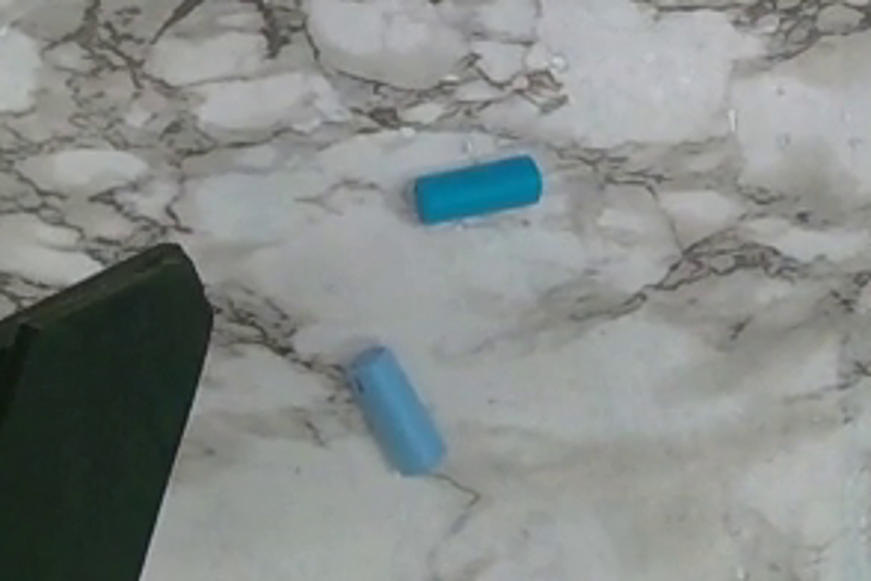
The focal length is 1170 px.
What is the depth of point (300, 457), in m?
0.28
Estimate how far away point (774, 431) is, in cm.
32.3
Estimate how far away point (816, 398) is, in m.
0.33
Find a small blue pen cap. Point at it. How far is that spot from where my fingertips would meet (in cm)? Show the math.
Where the fingertips would meet: pixel (538, 267), depth ≈ 14.9 cm
Small blue pen cap: pixel (401, 425), depth ≈ 27.8 cm
Forward = object depth - fingertip depth = 27.8 - 14.9 = 12.9 cm
Right of the fingertips ≈ -3.9 cm
Down from the fingertips ≈ 5.4 cm
Total distance = √(forward² + right² + down²) = √(12.9² + (-3.9)² + 5.4²) = 14.5 cm
